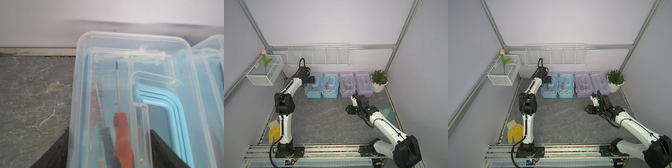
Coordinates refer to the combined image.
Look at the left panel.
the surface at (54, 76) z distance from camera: 8 inches
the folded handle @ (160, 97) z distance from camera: 4 inches
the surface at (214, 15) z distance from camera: 7 inches
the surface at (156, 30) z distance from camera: 8 inches
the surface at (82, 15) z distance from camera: 6 inches
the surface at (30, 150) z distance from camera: 7 inches
